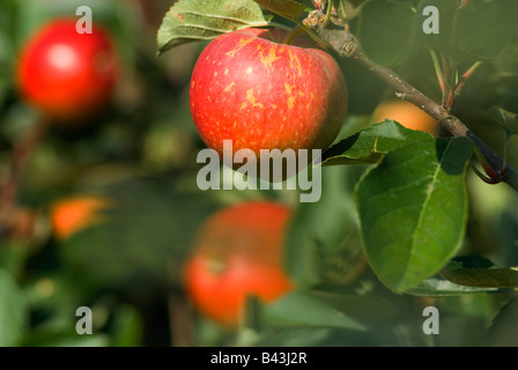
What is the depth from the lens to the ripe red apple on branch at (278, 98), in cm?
51.1
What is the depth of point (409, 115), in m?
0.95
